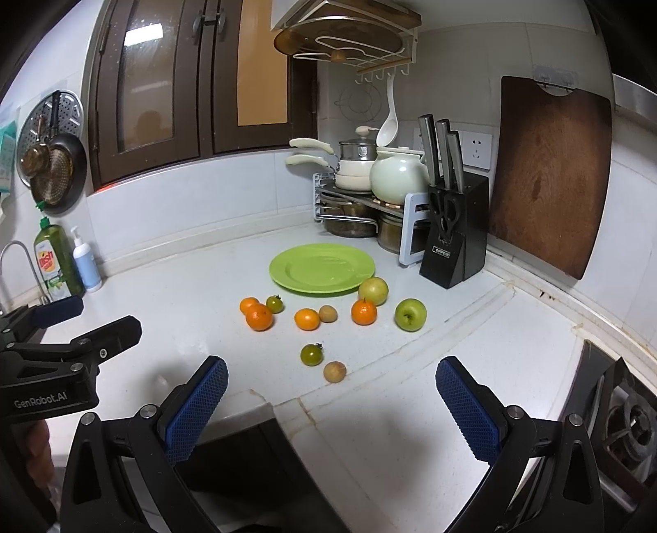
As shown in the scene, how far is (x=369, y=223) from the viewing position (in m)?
0.645

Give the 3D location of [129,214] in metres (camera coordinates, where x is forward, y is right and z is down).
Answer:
(0.521, -0.569, -0.190)

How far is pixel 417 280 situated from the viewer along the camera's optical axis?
515 millimetres

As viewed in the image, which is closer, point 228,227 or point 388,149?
point 388,149

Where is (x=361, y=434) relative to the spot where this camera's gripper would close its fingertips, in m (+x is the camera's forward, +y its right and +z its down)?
(0.105, 0.031, 0.127)

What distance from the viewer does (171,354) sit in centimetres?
32.1

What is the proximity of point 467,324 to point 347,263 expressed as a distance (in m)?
0.289

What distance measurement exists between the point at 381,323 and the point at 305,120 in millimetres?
721

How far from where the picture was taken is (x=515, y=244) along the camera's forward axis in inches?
17.88

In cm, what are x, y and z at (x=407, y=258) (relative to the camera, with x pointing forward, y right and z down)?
(54.0, 16.7, -5.1)

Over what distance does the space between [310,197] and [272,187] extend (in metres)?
0.141

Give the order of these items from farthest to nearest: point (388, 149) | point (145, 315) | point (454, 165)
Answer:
point (388, 149) → point (145, 315) → point (454, 165)

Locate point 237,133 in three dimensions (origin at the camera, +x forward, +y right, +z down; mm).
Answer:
(644, -292, -456)

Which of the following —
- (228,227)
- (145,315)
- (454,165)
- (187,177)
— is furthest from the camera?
(228,227)

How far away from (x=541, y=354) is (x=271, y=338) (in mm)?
450

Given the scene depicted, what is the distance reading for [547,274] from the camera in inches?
16.56

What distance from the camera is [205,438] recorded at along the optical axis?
0.230m

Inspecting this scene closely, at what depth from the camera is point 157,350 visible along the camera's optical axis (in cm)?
32.2

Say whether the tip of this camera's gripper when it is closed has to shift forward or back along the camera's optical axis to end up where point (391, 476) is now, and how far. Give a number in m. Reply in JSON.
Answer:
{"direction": "forward", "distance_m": 0.060}

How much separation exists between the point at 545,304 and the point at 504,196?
262mm

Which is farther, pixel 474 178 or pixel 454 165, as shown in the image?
pixel 474 178

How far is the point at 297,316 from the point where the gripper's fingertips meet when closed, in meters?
0.255

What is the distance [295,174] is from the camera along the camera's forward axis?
2.448 feet

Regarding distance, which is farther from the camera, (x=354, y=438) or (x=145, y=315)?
(x=145, y=315)

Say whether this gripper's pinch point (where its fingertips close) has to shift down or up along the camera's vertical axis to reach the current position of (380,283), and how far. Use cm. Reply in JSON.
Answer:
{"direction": "up", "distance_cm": 3.4}

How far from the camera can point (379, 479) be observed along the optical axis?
18.7 centimetres

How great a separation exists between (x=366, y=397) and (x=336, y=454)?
0.271 feet
